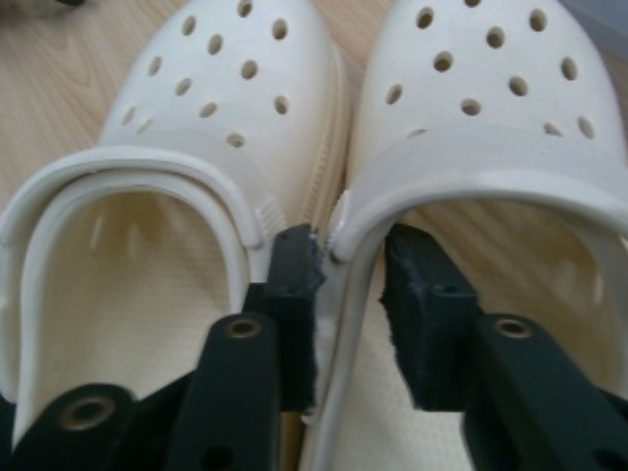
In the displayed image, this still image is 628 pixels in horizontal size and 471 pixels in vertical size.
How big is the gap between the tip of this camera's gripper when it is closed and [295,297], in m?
0.04

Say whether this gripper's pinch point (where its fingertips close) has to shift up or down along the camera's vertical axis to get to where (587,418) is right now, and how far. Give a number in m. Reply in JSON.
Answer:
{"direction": "down", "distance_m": 0.016}

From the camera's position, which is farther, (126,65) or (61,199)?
(126,65)

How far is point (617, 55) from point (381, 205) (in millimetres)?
198

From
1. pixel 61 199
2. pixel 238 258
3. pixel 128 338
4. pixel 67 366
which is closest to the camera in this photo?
pixel 238 258

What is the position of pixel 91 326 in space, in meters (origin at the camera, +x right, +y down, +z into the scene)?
(-0.088, 0.036, 0.168)

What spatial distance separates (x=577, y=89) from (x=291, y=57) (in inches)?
4.00

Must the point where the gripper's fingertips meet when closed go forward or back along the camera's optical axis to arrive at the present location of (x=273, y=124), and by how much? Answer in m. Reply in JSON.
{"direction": "forward", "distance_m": 0.039}

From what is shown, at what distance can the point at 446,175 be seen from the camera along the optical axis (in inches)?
3.32

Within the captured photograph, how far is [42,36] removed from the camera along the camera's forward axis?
11.12 inches

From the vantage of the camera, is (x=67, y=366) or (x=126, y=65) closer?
(x=67, y=366)

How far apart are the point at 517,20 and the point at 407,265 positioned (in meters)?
0.12

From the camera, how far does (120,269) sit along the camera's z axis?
182mm

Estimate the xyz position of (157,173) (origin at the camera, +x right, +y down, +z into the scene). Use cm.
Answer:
(-4.0, -1.6, 10.8)

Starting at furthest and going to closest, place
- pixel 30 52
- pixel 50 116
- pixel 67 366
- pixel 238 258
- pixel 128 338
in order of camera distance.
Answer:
pixel 30 52 > pixel 50 116 > pixel 128 338 > pixel 67 366 > pixel 238 258

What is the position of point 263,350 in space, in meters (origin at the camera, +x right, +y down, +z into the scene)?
(-0.008, 0.018, 0.066)

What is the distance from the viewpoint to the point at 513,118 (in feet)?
0.42

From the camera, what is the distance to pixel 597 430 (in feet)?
0.17

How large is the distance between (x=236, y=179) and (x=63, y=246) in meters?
0.07

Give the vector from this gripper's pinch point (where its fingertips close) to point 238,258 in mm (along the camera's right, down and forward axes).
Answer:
(-24, -2, -24)

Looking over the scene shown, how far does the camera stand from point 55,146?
24.8cm

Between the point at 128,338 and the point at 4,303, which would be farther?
the point at 128,338

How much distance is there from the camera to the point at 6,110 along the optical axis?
264 mm

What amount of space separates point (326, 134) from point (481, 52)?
0.06 metres

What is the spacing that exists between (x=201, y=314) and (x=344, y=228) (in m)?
0.12

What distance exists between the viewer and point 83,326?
0.16 meters

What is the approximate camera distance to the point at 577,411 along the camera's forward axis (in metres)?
0.05
